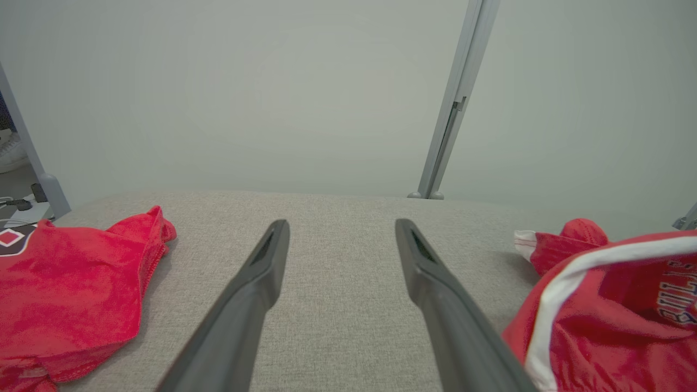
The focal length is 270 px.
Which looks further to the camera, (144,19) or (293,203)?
(144,19)

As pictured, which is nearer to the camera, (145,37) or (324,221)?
(324,221)

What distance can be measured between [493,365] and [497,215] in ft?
1.40

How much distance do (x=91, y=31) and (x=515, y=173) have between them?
105.2 centimetres

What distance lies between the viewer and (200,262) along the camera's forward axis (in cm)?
25.6

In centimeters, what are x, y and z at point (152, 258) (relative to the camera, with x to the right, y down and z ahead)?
(-16.3, 4.1, 21.8)

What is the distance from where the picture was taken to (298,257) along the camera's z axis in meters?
0.28

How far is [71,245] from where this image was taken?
0.652ft

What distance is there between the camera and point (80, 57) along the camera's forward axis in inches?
19.86

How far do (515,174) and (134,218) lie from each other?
2.853 ft

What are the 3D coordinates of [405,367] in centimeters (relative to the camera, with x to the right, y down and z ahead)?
(4.1, 11.4, 19.1)

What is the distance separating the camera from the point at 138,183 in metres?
0.65

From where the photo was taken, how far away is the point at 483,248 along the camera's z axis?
328 millimetres

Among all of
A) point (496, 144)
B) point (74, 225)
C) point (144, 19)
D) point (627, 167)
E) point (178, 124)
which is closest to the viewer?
point (74, 225)

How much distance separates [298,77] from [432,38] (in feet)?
0.99

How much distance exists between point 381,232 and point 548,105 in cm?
65.3

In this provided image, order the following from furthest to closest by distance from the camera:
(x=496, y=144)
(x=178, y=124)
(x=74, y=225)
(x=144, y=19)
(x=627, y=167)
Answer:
1. (x=627, y=167)
2. (x=496, y=144)
3. (x=178, y=124)
4. (x=144, y=19)
5. (x=74, y=225)

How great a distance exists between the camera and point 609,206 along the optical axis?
0.86 m

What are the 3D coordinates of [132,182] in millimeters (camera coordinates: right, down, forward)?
(-541, -67, 650)

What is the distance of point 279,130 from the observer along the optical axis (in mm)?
632

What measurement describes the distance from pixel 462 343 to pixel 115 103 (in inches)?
30.41

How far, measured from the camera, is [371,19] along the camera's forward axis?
540mm

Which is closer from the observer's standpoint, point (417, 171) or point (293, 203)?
point (293, 203)
